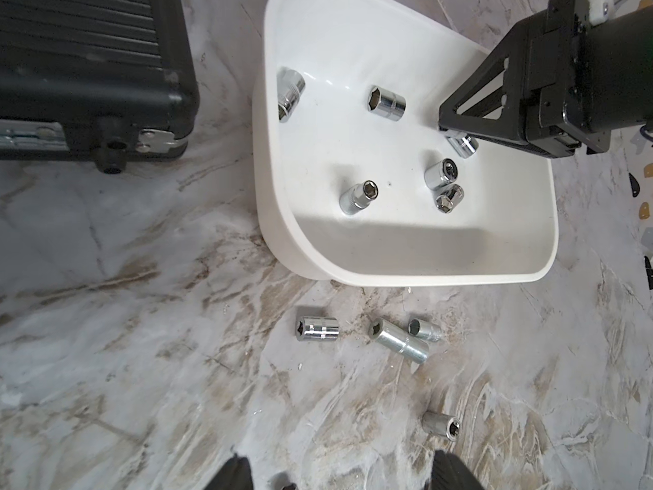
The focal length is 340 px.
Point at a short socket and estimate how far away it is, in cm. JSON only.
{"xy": [388, 105], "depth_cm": 26.9}
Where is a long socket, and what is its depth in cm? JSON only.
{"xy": [388, 334], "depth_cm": 24.6}
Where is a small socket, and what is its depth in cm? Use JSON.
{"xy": [358, 196], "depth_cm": 23.3}
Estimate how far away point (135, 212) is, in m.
0.19
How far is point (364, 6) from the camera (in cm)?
20.5
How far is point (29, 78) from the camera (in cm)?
12.0
